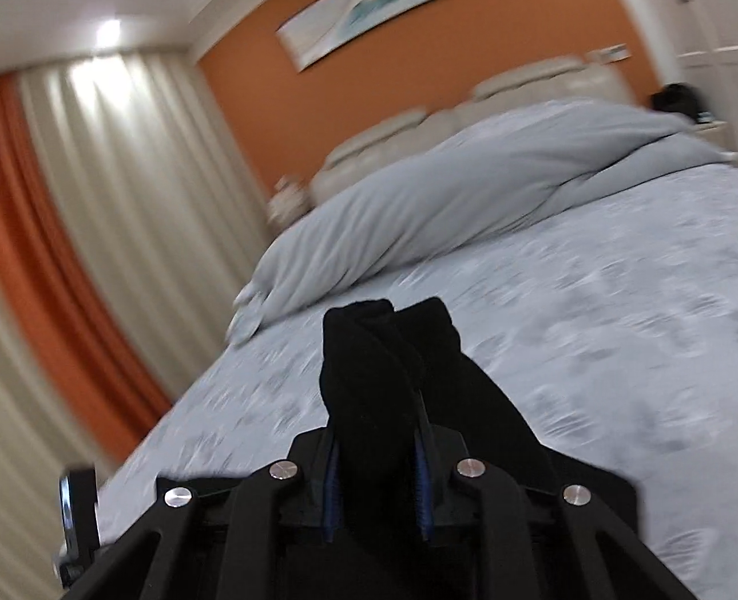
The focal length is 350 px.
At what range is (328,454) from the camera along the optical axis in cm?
8.7

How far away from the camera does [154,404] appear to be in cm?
135.1

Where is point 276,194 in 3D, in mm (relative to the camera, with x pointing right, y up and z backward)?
(-657, 744, -2359)

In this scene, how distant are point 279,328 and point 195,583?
103.0 cm

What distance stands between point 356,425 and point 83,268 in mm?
1732

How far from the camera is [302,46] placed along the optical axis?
5.767 feet

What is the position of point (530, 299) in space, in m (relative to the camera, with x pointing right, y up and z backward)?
(0.261, 0.002, -0.530)

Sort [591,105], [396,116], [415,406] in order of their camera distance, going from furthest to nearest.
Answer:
[396,116]
[591,105]
[415,406]

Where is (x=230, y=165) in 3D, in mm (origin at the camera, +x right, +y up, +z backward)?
(-954, 930, -2180)

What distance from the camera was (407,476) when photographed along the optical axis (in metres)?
0.091

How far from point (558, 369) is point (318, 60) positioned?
84.69 inches

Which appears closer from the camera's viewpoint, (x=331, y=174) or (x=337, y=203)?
(x=337, y=203)

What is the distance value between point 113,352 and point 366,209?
1.269 m

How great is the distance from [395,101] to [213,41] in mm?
1523

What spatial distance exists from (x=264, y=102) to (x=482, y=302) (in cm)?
216.5

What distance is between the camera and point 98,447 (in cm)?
105.7

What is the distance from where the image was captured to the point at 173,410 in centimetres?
87.1

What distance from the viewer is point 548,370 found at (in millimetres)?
377

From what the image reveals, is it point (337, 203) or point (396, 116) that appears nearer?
point (337, 203)

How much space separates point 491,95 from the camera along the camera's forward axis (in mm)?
1434

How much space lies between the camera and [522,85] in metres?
1.344

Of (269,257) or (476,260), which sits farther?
(269,257)

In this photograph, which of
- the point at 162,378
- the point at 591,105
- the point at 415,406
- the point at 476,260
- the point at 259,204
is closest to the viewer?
the point at 415,406
